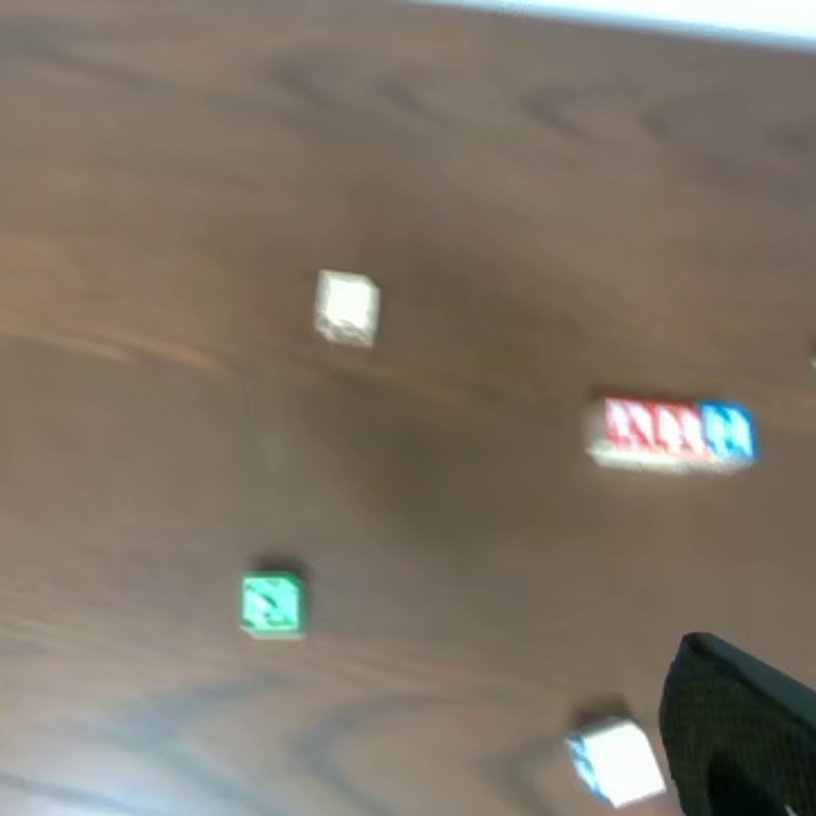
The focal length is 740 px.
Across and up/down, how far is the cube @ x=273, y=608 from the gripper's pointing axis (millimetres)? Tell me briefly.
Move 26 millimeters to the left and 201 millimeters down.

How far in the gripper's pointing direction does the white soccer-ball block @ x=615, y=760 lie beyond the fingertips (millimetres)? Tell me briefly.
Approx. 193 millimeters.

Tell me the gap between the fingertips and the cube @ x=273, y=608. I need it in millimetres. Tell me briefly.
Around 315 millimeters, I'd say.

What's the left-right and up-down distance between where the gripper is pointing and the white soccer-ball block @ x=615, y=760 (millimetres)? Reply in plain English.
155 millimeters to the right and 262 millimeters down in the gripper frame.

